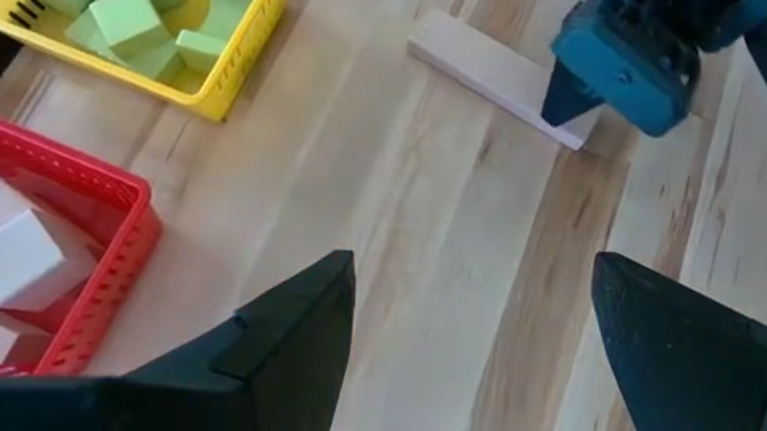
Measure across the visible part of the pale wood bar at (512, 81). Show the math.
Real size ~ 12.2 cm
Endpoints: (417, 24), (592, 129)
Apparent size = sqrt((592 - 417)**2 + (129 - 24)**2) = 204 px
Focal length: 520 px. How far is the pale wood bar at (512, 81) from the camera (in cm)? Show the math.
Depth = focal length * real size / apparent size = 520 * 12.2 / 204 = 31.1 cm
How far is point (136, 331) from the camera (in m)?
0.268
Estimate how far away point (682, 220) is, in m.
0.307
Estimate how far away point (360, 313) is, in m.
0.279
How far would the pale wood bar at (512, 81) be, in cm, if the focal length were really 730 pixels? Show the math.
Depth = focal length * real size / apparent size = 730 * 12.2 / 204 = 43.7 cm
